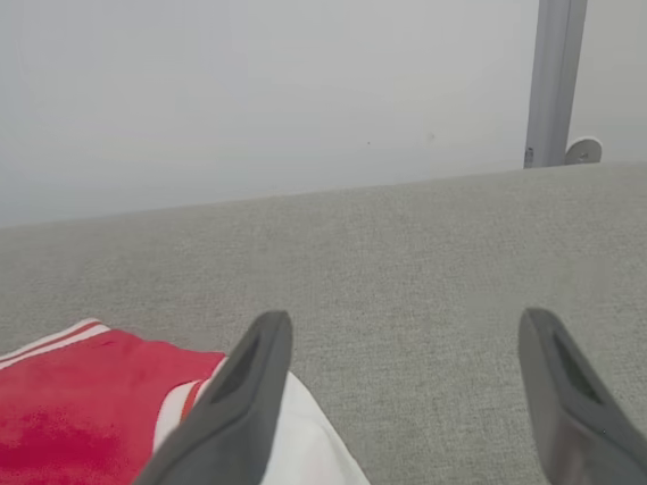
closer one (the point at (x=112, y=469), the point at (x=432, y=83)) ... the point at (x=112, y=469)
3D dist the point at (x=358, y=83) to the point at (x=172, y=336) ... 32.2 centimeters
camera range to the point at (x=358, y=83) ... 53.7 centimeters
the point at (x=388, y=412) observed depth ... 26.1 centimeters
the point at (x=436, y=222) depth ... 37.0 centimeters
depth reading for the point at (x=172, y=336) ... 31.6 centimeters
